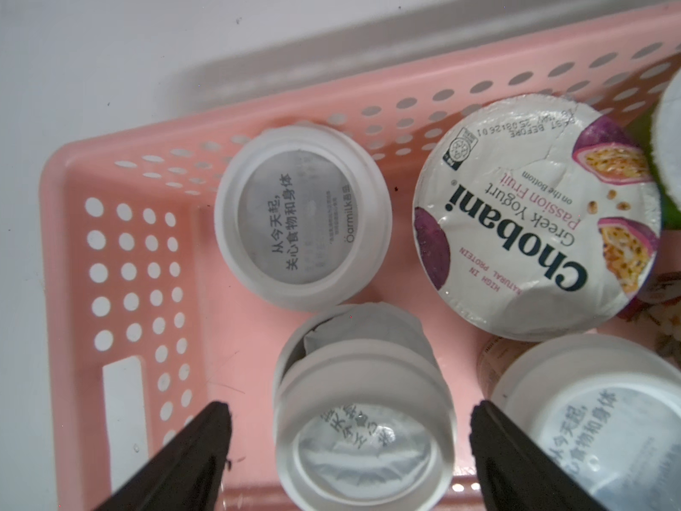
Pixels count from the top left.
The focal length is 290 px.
- the wide Chobani cup at x=534, y=216 or the white-lidded yogurt cup at x=362, y=425 nearest fingertips: the white-lidded yogurt cup
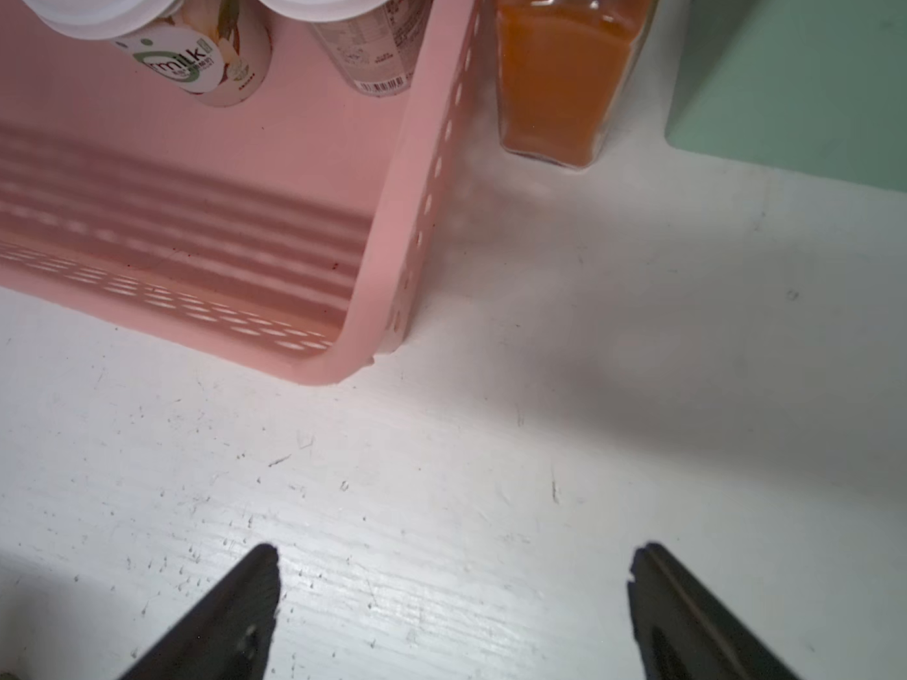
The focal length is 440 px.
- the mint-green organiser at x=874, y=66 or the brown spice jar nearest fingertips: the brown spice jar
